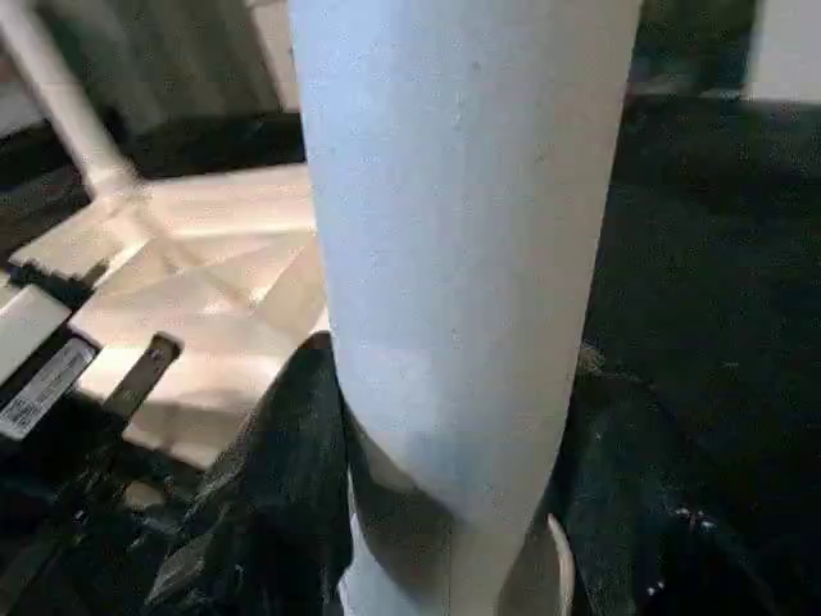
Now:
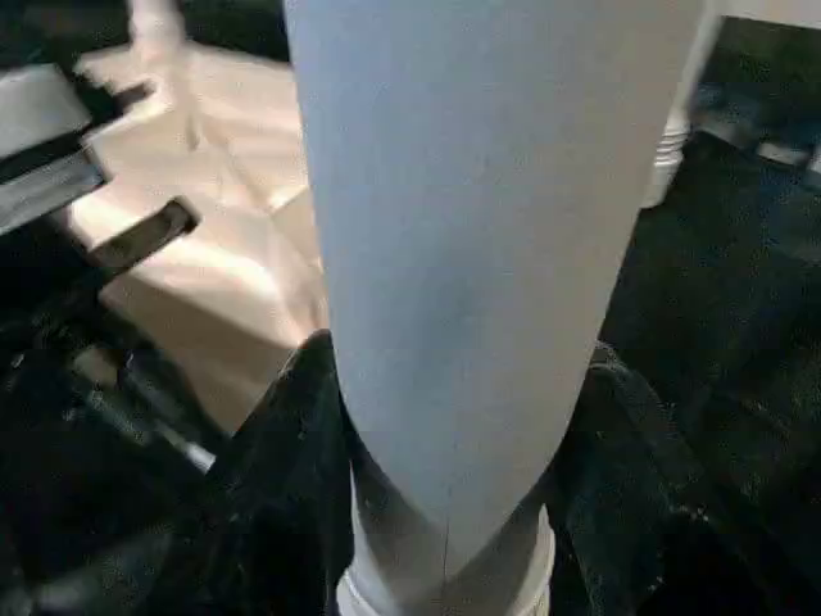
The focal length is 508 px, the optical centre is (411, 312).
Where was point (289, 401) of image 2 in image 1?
on the gripper
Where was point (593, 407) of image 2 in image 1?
on the gripper
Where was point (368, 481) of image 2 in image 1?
on the gripper
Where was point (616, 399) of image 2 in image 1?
on the gripper
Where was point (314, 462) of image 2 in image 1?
on the gripper
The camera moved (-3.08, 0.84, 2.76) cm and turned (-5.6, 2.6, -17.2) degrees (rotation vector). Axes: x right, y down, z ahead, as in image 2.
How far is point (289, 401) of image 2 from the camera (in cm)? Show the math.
Match in image 1: it moves with the camera, so can't triangulate
Depth by eye ≈ 6.8 cm
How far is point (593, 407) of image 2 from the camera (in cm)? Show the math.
Match in image 1: it moves with the camera, so can't triangulate
Depth by eye ≈ 7.0 cm
